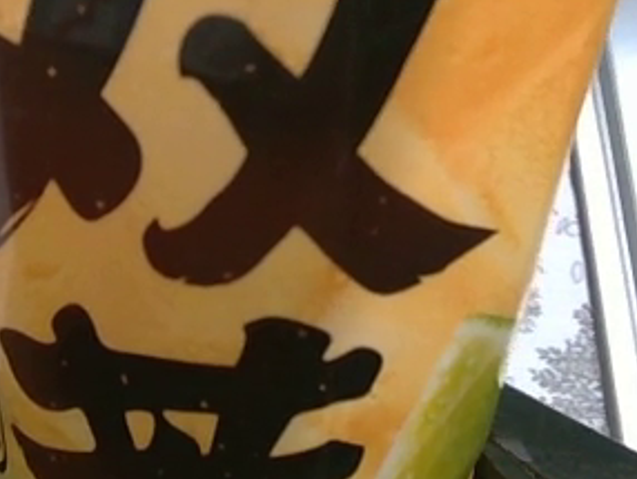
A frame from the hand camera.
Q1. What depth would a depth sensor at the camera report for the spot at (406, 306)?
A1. It's 6.7 centimeters away.

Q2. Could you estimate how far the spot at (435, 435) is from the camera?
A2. It's 7.9 centimeters away.

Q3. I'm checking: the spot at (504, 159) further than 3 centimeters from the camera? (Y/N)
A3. Y

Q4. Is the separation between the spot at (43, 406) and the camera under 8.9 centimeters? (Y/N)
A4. Y

